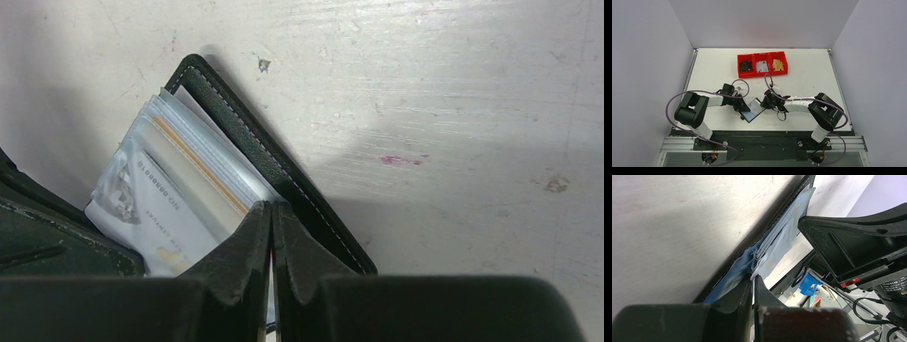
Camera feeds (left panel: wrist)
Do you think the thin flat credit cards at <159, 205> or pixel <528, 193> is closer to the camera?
Pretty sure it's pixel <528, 193>.
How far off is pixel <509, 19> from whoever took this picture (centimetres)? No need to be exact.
It's 10cm away.
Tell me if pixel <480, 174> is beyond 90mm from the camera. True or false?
true
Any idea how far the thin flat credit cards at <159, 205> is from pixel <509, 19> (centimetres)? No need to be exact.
About 14cm, straight-line.
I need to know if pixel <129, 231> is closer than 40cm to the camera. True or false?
true
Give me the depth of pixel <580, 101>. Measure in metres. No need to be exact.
0.10m from the camera.
